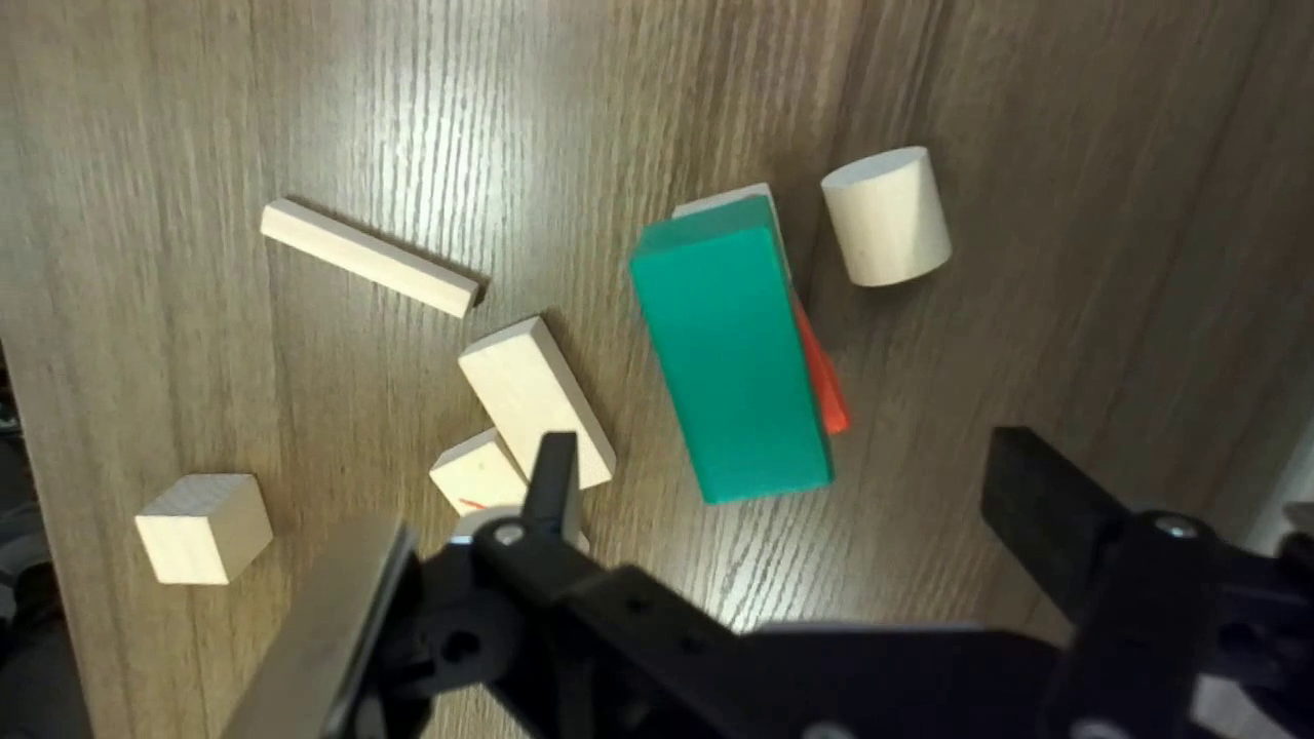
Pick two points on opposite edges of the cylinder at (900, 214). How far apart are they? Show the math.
Real size ≈ 2.9 cm
Edge pixels: (835, 234), (941, 203)
Size in pixels = √((941 − 835)² + (234 − 203)²) = 110 px
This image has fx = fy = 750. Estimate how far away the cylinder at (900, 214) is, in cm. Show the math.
Distance = focal length × real size ÷ size in pixels = 750 × 2.9 ÷ 110 = 19.8 cm
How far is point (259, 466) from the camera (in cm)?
29.5
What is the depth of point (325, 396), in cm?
27.9
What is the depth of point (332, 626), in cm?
9.2
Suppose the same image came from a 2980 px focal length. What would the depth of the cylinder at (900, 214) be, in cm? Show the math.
Distance = focal length × real size ÷ size in pixels = 2980 × 2.9 ÷ 110 = 78.6 cm
